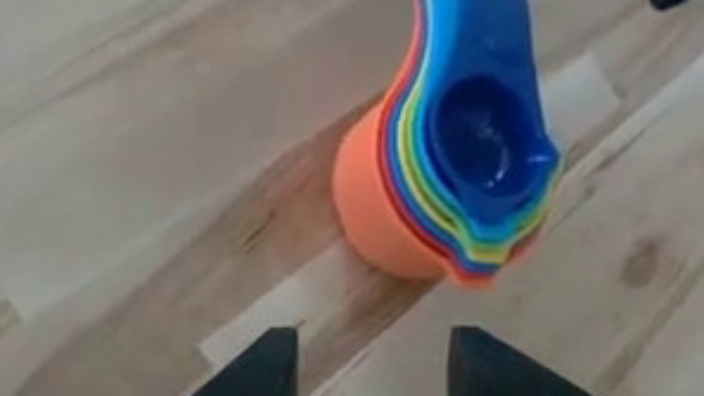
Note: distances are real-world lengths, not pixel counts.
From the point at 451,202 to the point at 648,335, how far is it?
0.596 ft

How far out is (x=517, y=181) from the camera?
12.08 inches

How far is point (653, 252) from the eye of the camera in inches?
16.61

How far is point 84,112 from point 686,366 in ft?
1.07

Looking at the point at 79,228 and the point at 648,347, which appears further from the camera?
the point at 648,347

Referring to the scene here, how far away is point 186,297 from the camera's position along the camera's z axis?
300 mm

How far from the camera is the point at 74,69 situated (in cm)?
30.5

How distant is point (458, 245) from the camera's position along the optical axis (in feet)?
0.95

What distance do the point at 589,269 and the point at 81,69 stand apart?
0.863ft

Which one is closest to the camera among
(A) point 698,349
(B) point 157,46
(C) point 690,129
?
(B) point 157,46

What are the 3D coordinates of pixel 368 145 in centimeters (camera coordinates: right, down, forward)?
(0.6, -2.0, 30.3)

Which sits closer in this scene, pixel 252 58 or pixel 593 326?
pixel 252 58

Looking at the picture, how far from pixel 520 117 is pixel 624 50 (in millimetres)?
175

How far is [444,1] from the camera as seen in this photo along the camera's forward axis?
0.32 m

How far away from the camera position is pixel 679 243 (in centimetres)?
43.3

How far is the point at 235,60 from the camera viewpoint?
33.9 cm

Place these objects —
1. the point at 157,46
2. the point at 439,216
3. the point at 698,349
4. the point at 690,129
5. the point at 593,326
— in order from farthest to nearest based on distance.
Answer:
the point at 690,129 → the point at 698,349 → the point at 593,326 → the point at 157,46 → the point at 439,216

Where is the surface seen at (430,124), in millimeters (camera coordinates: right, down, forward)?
(28, -27, 287)

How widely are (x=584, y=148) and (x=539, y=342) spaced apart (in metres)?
0.11

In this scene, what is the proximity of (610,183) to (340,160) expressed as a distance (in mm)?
169

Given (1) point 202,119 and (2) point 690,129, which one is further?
(2) point 690,129

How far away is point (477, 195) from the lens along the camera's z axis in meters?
0.29

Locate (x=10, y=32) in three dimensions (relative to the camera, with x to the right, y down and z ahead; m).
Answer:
(-0.134, -0.065, 0.297)
